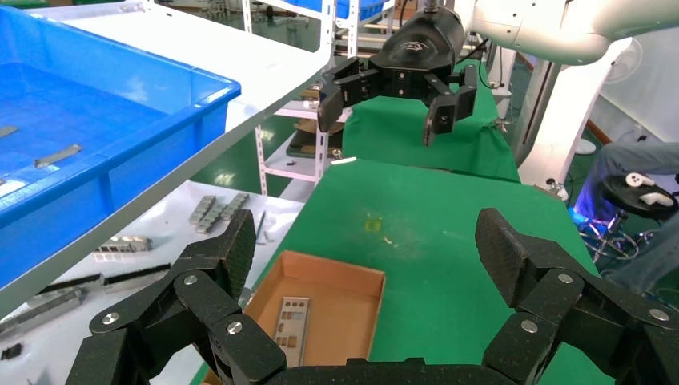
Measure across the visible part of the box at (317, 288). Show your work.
Real span: about 13.6 cm
Endpoints: (305, 343), (324, 258)
Span in the image = sqrt((324 - 305)^2 + (343 - 258)^2) = 87 px
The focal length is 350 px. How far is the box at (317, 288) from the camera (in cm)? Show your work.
Distance from the camera = focal length * real span / span in the image = 350 * 13.6 / 87 = 54.7 cm
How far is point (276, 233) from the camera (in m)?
0.882
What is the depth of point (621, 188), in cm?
164.5
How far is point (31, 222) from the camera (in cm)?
23.1
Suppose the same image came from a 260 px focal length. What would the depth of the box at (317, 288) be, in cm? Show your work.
Distance from the camera = focal length * real span / span in the image = 260 * 13.6 / 87 = 40.6 cm
